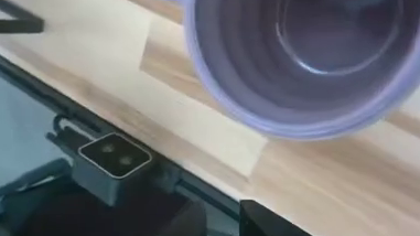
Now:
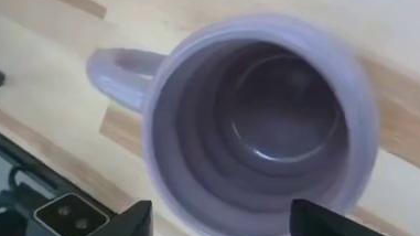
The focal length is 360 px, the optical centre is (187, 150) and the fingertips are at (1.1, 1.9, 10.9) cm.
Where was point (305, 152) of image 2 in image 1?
[353, 66]
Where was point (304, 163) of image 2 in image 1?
[349, 77]
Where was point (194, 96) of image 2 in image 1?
out of view
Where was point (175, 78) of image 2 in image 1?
out of view
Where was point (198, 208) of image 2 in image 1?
[250, 102]
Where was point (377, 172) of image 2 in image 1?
out of view
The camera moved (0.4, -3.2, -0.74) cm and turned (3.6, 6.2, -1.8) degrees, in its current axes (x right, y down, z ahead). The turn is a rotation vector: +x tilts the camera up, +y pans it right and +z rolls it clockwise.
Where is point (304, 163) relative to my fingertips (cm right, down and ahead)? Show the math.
Same point in image 1: (349, 77)
Lens distortion: small
Corrected for the turn = (349, 77) rotated by (-3.6, -6.2, 1.8) degrees = (305, 107)
Shift in y = 107 - 163 = -56 px
Pixels from centre = 107 - 150 = -43 px
Depth = (focal length * move down - pixels from centre * move ahead) / shift = (360 * (-3.2) - (-43) * (-0.74)) / (-56) = (-1152 - 31.82) / (-56) = -1183.82 / (-56) = 21.1 cm
Right of the camera = (x - centre x) * depth / focal length = (304 - 187) * 21.1 / 360 = 6.9 cm
Down from the camera = (y - centre y) * depth / focal length = (163 - 150) * 21.1 / 360 = 0.8 cm
Offset = (right, down, depth) - fingertips = (6.9, 0.8, 21.1) - (1.1, 1.9, 10.9) = (5.8, -1.1, 10.2) cm
Between the fingers? no
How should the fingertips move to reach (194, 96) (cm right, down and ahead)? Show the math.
Same point in image 1: out of view, so can't triangulate
Depth ≈ 15.8 cm
Right of the camera = (x - centre x) * depth / focal length = (194 - 187) * 15.8 / 360 = 0.3 cm
Down from the camera = (y - centre y) * depth / focal length = (96 - 150) * 15.8 / 360 = -2.4 cm
Offset = (right, down, depth) - fingertips = (0.3, -2.4, 15.8) - (1.1, 1.9, 10.9) = (-0.8, -4.3, 4.9) cm
Between the fingers? no
